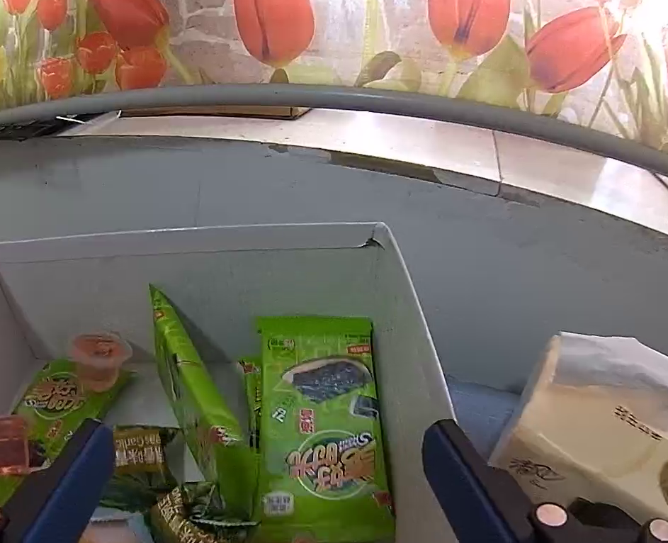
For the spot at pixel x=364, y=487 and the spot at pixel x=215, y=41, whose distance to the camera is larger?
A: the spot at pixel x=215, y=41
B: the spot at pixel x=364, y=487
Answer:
A: the spot at pixel x=215, y=41
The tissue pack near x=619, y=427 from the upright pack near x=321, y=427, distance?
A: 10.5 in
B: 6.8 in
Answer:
B: 6.8 in
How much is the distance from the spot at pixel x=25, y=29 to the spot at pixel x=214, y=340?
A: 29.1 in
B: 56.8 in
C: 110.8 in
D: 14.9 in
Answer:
D: 14.9 in
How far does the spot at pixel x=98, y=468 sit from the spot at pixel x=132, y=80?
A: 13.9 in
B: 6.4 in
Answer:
A: 13.9 in
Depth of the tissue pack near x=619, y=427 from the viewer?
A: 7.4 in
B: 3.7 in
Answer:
A: 7.4 in
